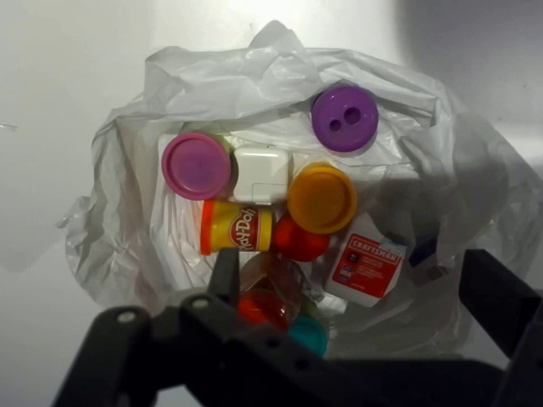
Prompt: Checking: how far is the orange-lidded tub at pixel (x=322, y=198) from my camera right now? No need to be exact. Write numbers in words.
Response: Twelve inches

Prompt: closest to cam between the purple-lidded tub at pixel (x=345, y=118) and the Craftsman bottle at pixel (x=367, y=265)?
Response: The purple-lidded tub

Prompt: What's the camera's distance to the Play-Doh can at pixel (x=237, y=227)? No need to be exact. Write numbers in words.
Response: Thirteen inches

